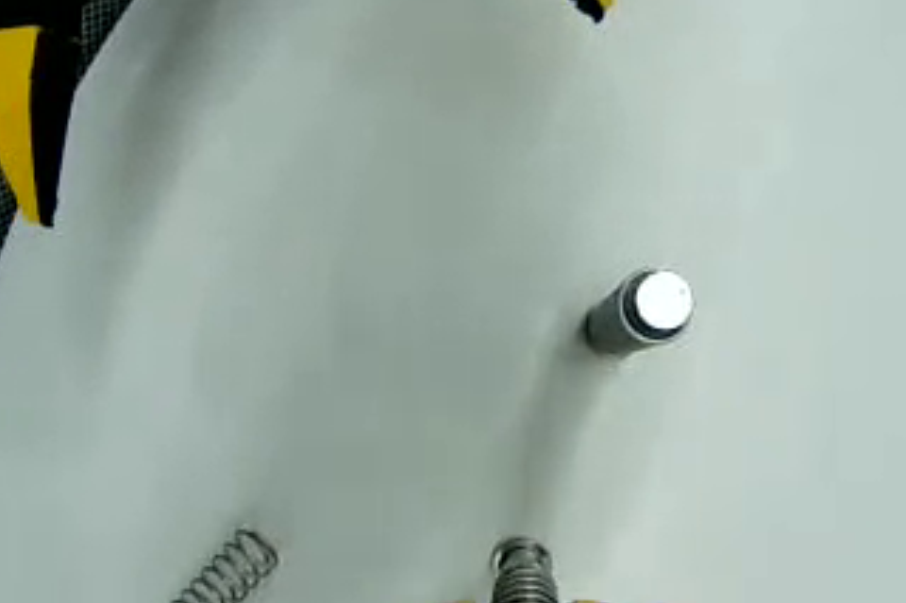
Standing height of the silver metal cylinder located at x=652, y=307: 0.059m
